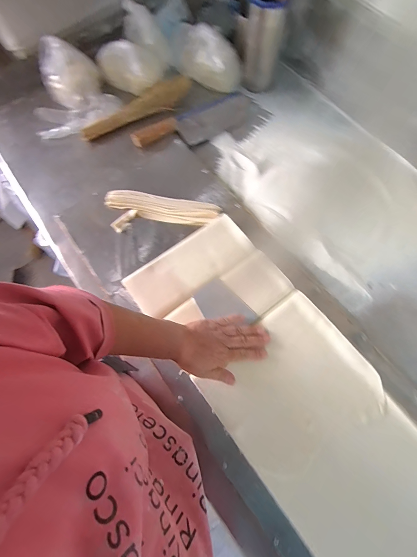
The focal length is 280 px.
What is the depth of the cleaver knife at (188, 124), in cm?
73.0
